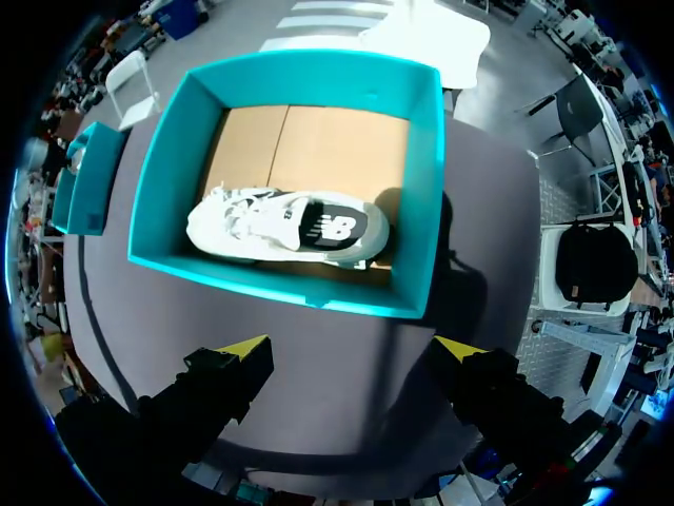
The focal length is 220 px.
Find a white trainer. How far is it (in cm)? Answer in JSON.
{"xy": [284, 226], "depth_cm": 21.3}
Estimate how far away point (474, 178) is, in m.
0.33
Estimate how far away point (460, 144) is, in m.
0.33
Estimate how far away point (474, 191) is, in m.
0.33
